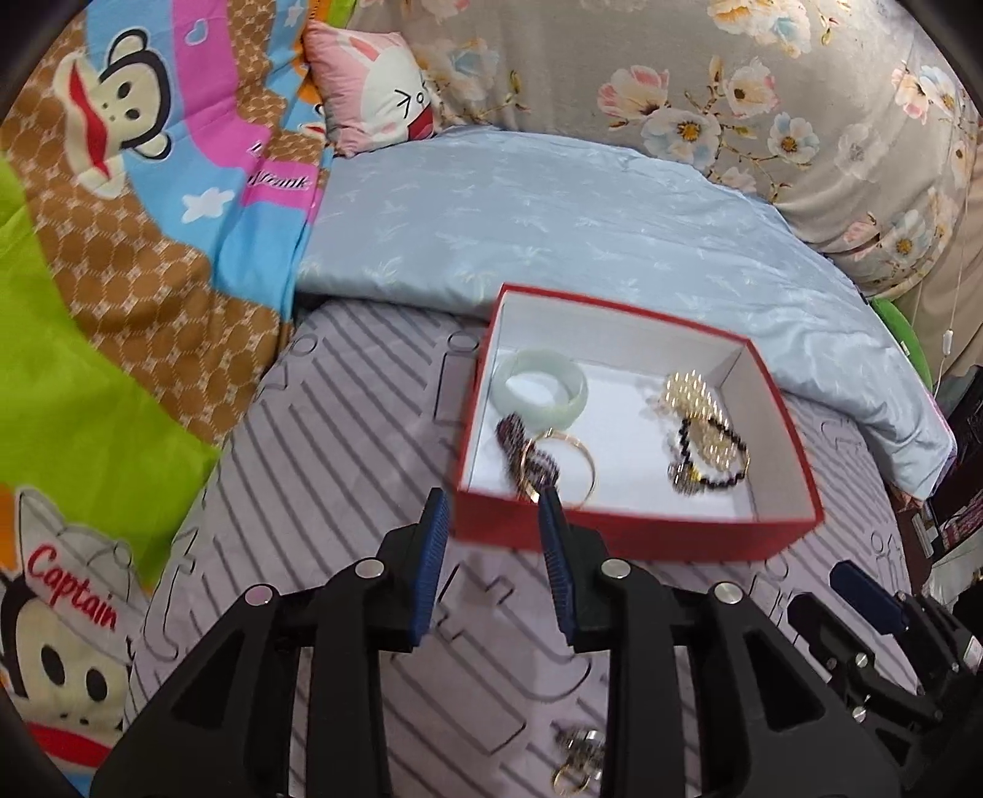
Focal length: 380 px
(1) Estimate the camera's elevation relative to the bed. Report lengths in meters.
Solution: 0.211 meters
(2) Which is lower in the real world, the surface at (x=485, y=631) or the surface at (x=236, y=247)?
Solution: the surface at (x=485, y=631)
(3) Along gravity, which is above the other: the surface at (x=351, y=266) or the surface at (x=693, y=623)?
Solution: the surface at (x=693, y=623)
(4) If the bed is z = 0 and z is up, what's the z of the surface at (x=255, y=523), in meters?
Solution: 0.000 meters
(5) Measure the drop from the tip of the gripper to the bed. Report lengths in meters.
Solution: 0.092 meters
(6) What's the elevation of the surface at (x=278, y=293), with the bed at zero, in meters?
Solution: 0.023 meters
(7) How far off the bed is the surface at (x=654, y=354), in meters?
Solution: 0.026 meters
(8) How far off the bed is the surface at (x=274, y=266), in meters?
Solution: 0.041 meters
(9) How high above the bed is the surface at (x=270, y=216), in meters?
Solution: 0.068 meters
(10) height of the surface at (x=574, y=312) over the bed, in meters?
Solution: 0.049 meters
